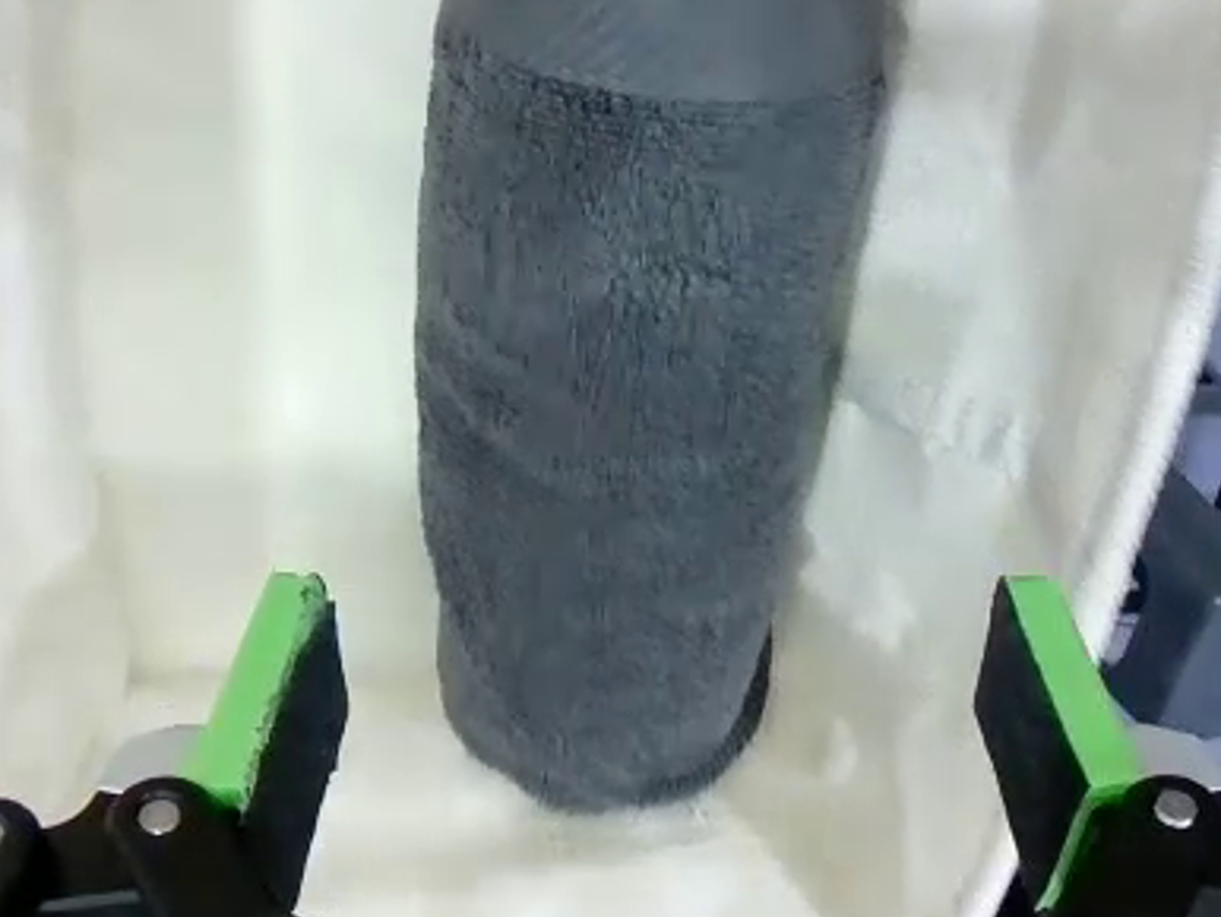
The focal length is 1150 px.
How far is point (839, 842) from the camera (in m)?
0.268
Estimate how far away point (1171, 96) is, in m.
0.170
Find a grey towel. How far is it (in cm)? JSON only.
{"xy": [634, 308], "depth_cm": 19.1}
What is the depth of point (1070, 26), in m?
0.202
